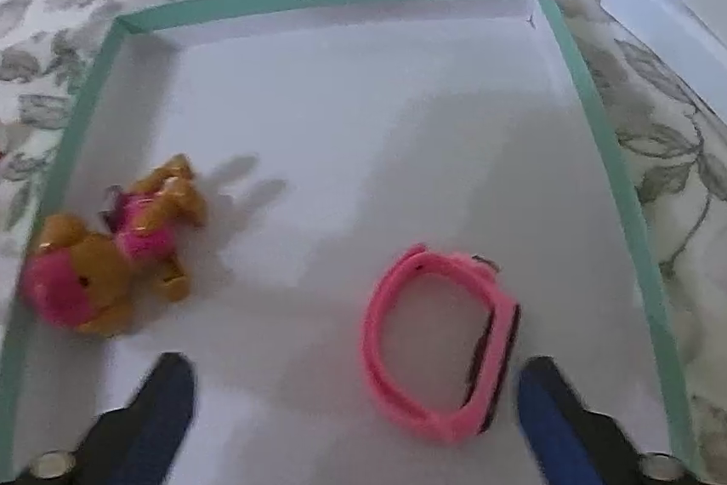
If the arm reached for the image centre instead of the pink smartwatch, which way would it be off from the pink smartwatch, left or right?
left
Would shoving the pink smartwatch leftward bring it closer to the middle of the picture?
yes
